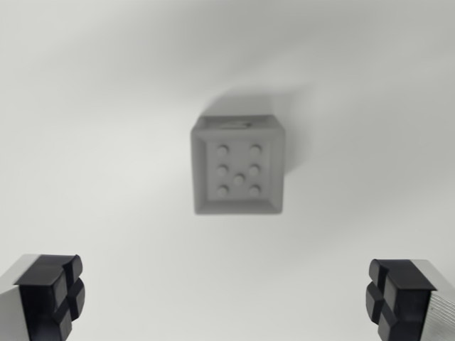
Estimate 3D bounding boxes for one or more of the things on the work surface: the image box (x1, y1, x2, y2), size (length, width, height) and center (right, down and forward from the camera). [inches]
- gray plastic block: [191, 115, 285, 214], [2.2, 2.1, 2.1], [0.3, -0.3, 9.4] in

